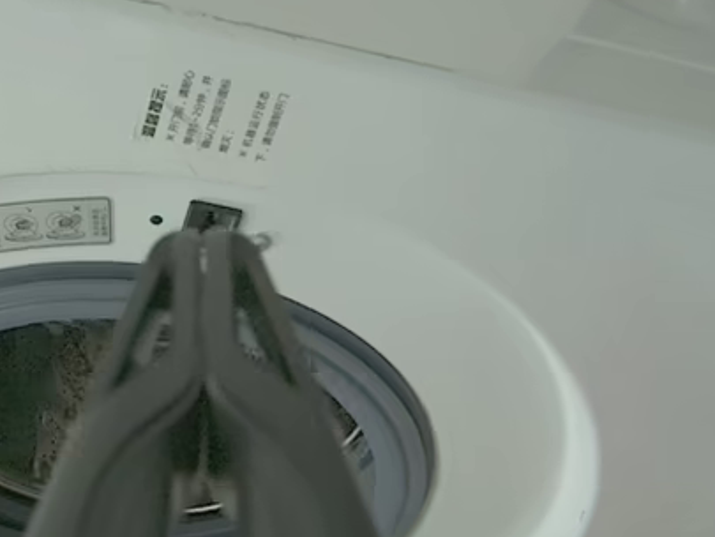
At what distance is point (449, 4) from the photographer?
34.8 centimetres

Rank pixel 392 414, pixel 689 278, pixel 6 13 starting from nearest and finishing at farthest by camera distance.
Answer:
pixel 6 13 < pixel 689 278 < pixel 392 414

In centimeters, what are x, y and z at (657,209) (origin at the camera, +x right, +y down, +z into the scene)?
(11.1, -2.3, 35.5)

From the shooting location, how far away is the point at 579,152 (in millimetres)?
332

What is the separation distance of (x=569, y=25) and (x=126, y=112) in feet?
0.628

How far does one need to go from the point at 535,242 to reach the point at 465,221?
3.2cm

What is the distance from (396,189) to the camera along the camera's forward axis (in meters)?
0.330

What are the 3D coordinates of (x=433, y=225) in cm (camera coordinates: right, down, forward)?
(2.7, -1.7, 34.4)

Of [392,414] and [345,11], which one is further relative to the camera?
[392,414]

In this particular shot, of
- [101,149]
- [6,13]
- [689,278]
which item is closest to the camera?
[6,13]

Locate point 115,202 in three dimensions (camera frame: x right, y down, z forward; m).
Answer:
(-0.097, -0.027, 0.341)

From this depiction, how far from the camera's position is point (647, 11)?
42.0 centimetres

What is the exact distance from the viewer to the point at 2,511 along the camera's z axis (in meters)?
0.586

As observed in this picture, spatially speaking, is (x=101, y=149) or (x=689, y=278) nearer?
(x=101, y=149)

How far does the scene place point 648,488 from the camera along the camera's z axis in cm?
48.5

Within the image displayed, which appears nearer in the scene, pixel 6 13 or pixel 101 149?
pixel 6 13

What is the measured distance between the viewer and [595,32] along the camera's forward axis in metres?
0.378

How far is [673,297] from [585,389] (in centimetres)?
6.0

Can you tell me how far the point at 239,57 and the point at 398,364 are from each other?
195 millimetres

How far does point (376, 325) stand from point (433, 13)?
144mm

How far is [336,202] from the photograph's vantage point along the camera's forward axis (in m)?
0.330

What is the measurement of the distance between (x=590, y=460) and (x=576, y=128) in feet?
0.678

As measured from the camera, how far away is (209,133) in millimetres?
302
